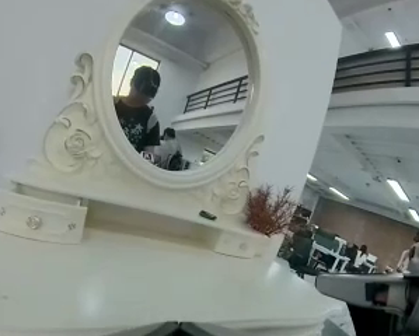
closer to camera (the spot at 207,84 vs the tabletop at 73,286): tabletop at 73,286
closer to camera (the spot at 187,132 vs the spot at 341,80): spot at 187,132
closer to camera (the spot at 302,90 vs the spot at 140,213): spot at 140,213
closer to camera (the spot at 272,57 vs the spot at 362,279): spot at 362,279
